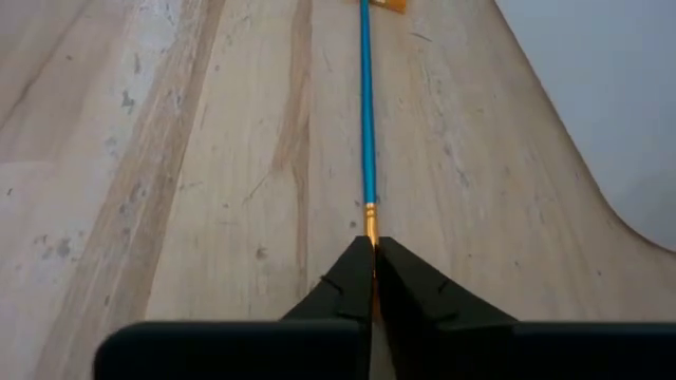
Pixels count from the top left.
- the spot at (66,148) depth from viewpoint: 10.0 cm
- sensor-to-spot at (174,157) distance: 10.3 cm
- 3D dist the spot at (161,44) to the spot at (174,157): 4.9 cm
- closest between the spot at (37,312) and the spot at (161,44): the spot at (37,312)
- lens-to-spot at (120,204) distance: 9.5 cm
